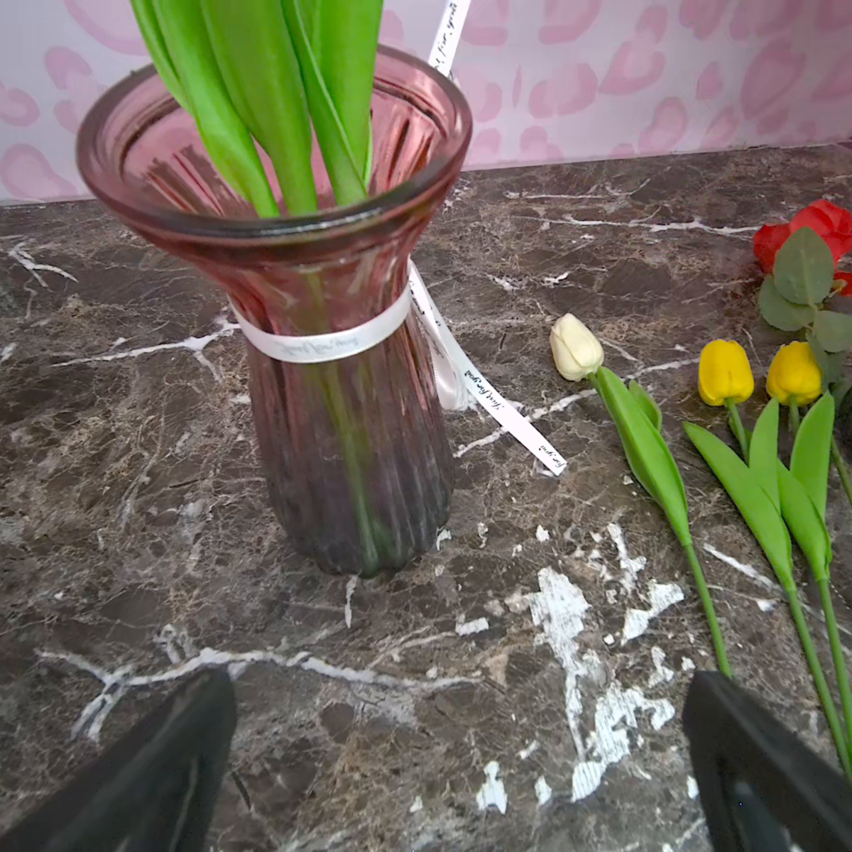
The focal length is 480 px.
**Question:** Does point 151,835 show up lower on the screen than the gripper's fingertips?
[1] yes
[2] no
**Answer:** [1] yes

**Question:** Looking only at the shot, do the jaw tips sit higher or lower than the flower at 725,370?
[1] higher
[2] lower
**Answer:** [2] lower

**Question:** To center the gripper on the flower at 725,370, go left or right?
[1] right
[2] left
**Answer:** [1] right

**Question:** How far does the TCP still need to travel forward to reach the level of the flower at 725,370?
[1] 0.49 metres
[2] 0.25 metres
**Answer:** [2] 0.25 metres

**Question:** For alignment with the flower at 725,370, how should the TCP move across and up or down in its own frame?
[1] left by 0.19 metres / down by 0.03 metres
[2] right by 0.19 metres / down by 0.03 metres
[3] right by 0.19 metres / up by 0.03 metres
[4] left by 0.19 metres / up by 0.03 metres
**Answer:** [2] right by 0.19 metres / down by 0.03 metres

